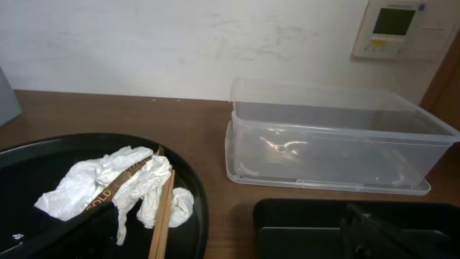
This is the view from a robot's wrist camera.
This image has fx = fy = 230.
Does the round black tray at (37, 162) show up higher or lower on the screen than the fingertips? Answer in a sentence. In the photo, the round black tray at (37, 162) appears higher than the fingertips.
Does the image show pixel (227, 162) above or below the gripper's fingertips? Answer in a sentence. Pixel (227, 162) appears above the gripper's fingertips in the image.
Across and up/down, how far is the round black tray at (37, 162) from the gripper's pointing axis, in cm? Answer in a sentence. The sideways and vertical offset from the gripper's axis to the round black tray at (37, 162) is 29.6 cm left and 12.5 cm down.
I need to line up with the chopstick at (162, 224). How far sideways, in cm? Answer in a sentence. Relative to the jaws, the side-to-side position of the chopstick at (162, 224) is 7.4 cm left.
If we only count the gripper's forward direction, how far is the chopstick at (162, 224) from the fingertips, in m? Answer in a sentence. The forward distance from the fingertips along the tool axis to the chopstick at (162, 224) is 0.119 m.
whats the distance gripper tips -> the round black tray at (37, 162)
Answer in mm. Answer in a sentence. From the fingertips, the distance to the round black tray at (37, 162) comes to 395 mm.
